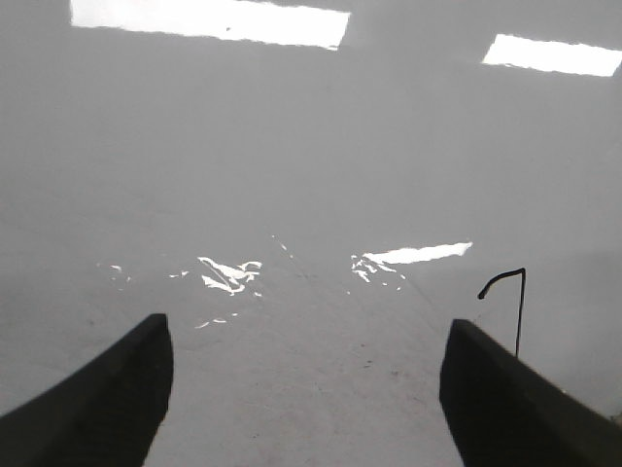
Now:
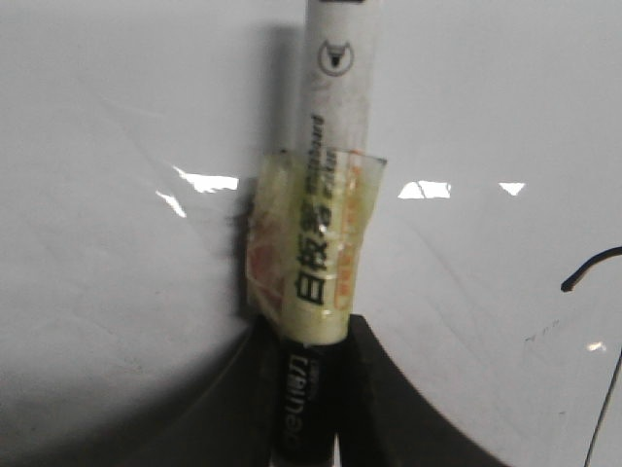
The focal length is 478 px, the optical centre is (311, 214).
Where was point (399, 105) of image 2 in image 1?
[384, 228]
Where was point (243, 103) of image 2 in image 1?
[322, 238]
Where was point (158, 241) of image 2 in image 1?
[294, 303]
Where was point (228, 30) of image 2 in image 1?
[314, 210]
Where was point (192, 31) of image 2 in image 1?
[301, 213]
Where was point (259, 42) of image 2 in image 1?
[325, 213]
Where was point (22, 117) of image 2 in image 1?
[244, 258]
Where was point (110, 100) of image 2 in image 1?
[273, 246]
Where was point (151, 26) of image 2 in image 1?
[286, 214]
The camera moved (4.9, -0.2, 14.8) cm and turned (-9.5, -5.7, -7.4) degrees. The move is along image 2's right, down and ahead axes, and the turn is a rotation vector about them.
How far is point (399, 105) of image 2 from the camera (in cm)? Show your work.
Same point in image 1: (384, 228)
Lens distortion: small
With the camera's turn undone = (384, 228) rotated by (9.5, 5.7, 7.4) degrees = (437, 161)
Parallax in y = 161 - 105 = 56 px
Pixels from centre = 161 - 214 = -53 px
Depth = (focal length · move down - pixels from centre · move ahead) / parallax = (478 · (-0.2) - (-53) · 14.8) / 56 = (-95.6 - (-784.4)) / 56 = 688.8 / 56 = 12.3 cm
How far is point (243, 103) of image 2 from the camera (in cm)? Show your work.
Same point in image 1: (322, 238)
Lens distortion: small
With the camera's turn undone = (322, 238) rotated by (9.5, 5.7, 7.4) degrees = (372, 163)
Parallax in x = 372 - 243 = 129 px
Pixels from centre = 372 - 311 = 61 px
Depth = (focal length · move right - pixels from centre · move ahead) / parallax = (478 · 4.9 - 61 · 14.8) / 129 = (2342.2 - 902.8) / 129 = 1439.4 / 129 = 11.2 cm
